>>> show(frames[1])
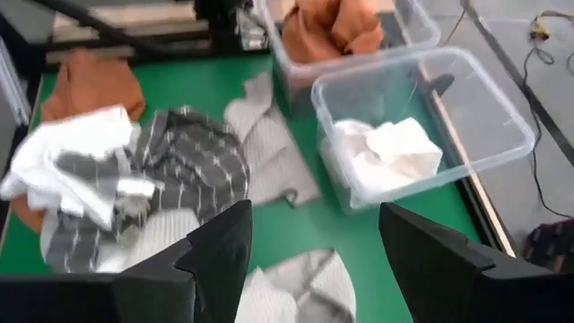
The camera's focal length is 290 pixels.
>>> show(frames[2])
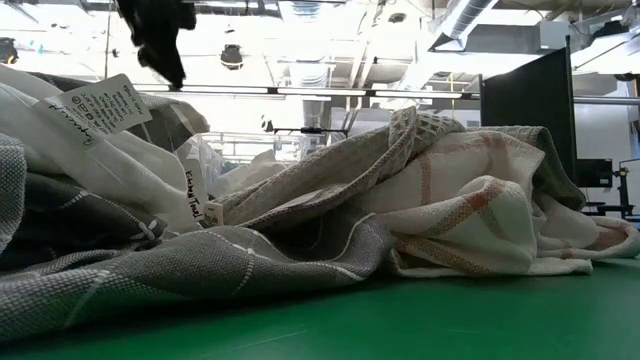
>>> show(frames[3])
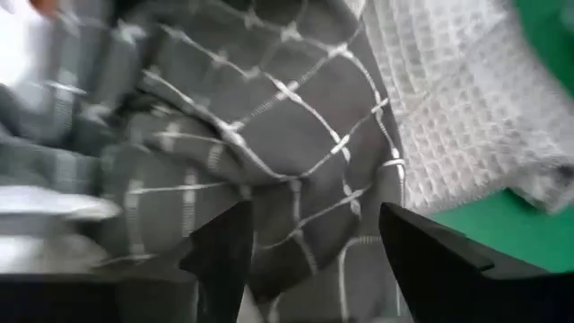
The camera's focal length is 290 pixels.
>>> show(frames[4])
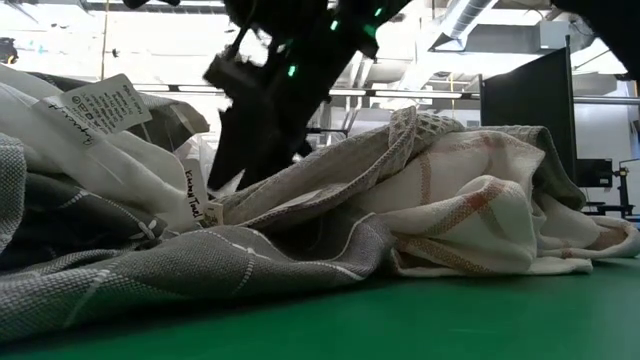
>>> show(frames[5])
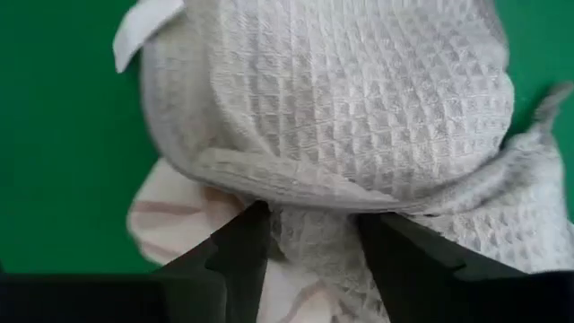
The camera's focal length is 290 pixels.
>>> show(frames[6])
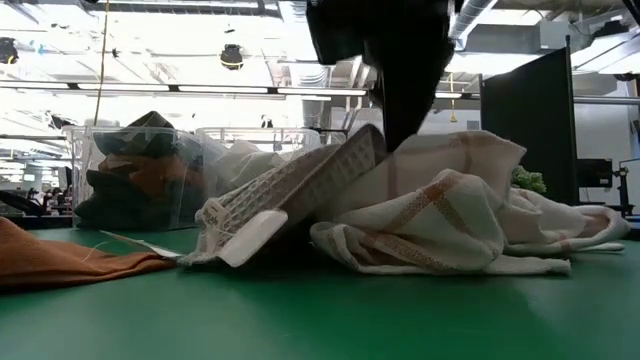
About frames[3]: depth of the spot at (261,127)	0.12 m
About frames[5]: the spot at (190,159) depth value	0.11 m
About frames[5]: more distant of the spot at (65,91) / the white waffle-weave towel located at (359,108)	The spot at (65,91)
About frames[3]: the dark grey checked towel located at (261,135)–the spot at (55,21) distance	0.13 m
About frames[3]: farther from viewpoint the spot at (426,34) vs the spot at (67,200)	The spot at (426,34)
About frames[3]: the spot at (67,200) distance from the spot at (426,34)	0.17 m
